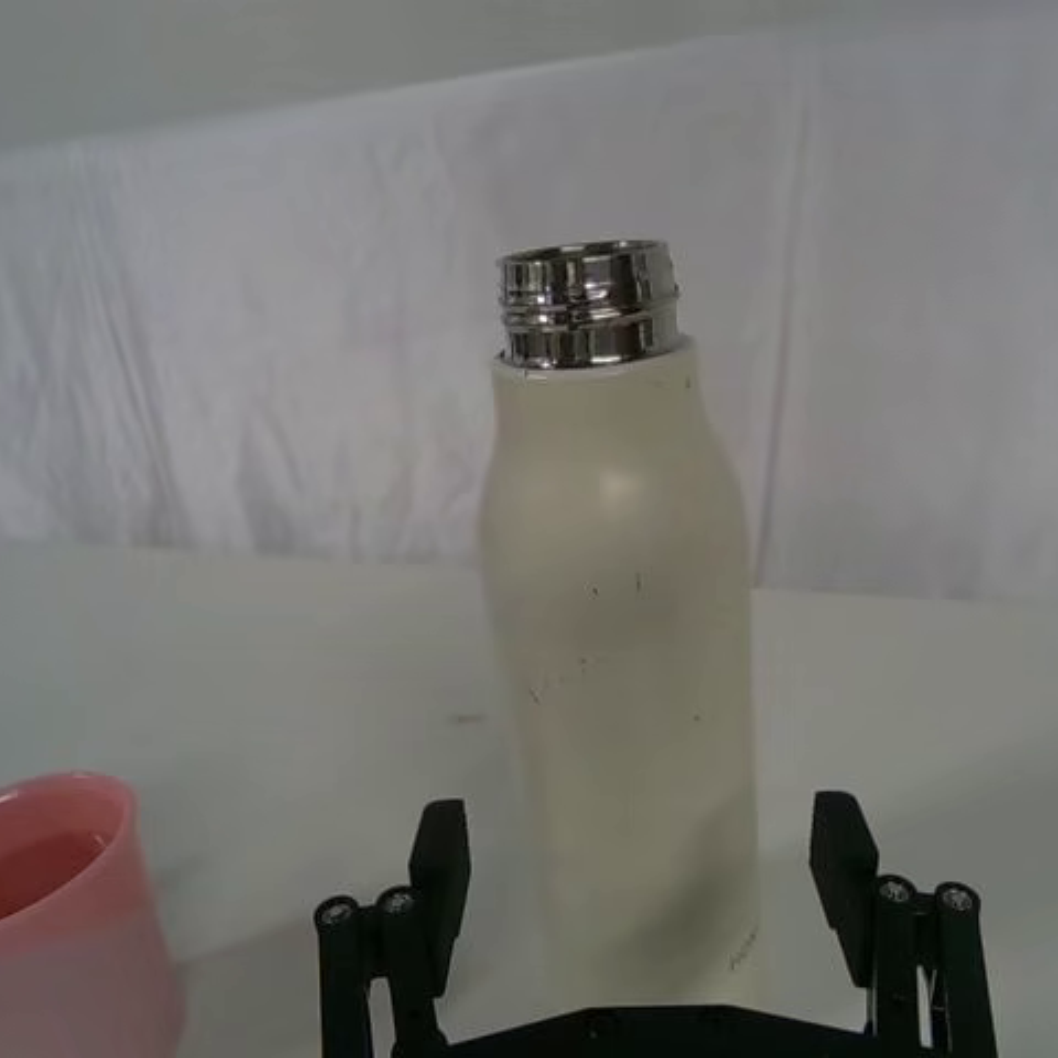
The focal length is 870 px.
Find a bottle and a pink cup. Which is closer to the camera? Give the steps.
Bottle: at (616, 574), depth ≈ 18.0 cm
Pink cup: at (29, 937), depth ≈ 21.7 cm
Comparison: 18.0 < 21.7
Answer: bottle
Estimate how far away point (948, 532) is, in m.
0.541
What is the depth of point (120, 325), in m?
0.689
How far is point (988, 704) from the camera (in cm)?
39.9
